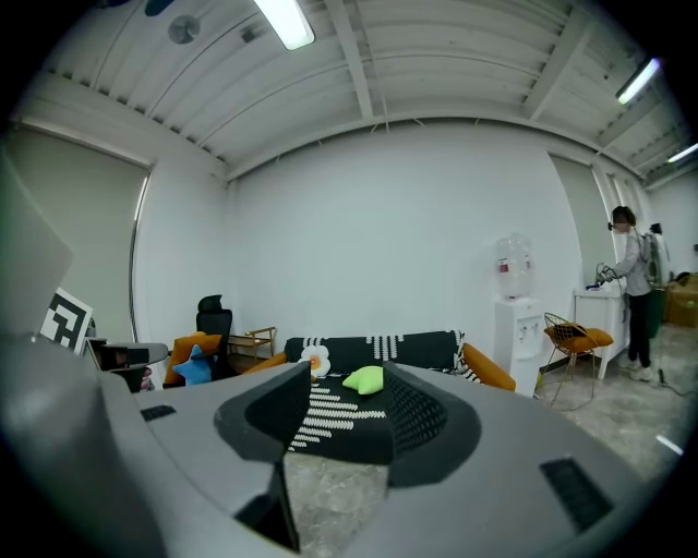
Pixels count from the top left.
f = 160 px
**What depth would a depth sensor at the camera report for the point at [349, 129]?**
1.33 m

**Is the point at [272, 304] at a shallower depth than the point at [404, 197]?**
no

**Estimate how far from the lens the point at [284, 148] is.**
1.49 m

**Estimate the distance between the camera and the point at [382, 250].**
1.35 m

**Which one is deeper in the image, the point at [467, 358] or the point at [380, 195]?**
the point at [380, 195]

